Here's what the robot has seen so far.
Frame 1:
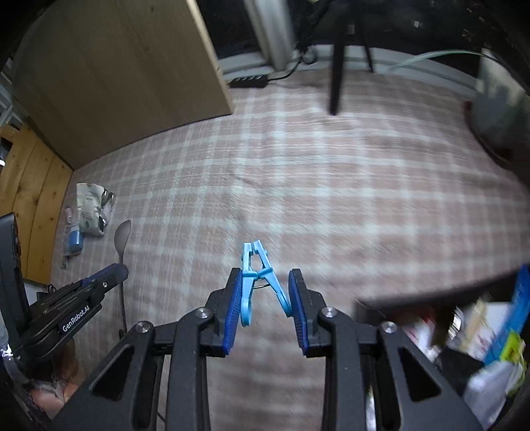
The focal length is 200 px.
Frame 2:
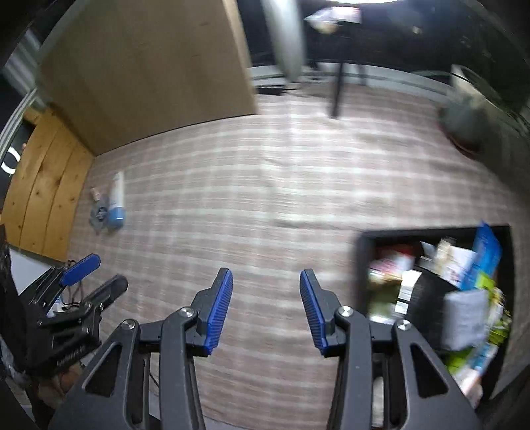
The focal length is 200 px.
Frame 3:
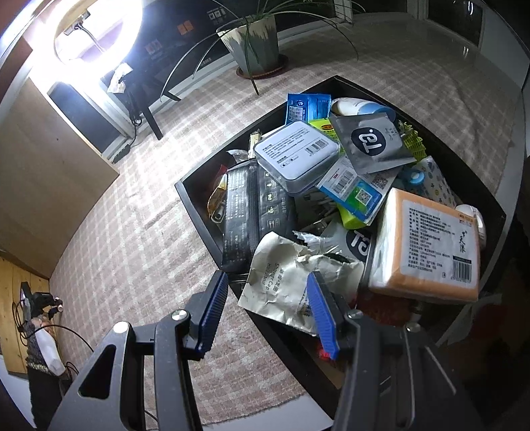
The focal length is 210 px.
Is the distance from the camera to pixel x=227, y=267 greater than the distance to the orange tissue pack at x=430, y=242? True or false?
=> True.
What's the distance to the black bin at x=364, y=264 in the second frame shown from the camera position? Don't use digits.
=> Twenty-two centimetres.
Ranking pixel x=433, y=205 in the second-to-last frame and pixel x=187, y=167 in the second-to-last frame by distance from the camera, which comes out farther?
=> Pixel x=187, y=167 in the second-to-last frame.
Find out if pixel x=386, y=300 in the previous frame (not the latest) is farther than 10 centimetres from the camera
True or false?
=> True.
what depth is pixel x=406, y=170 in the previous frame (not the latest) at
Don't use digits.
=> Twenty-five centimetres.
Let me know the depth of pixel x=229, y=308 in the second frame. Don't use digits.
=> Twenty-five centimetres.
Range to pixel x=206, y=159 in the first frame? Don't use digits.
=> Twenty-four centimetres.
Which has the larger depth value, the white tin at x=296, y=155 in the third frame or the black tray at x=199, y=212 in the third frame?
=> The black tray.
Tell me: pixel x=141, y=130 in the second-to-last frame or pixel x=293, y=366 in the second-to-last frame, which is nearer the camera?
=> Pixel x=293, y=366 in the second-to-last frame.
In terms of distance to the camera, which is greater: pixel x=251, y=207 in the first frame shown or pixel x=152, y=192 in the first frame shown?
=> Pixel x=152, y=192 in the first frame shown.
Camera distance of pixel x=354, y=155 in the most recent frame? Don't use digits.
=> Seventeen centimetres.
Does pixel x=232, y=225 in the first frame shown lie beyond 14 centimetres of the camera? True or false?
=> True.
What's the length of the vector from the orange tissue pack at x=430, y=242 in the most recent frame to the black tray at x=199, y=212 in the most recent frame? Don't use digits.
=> Twenty-four centimetres.
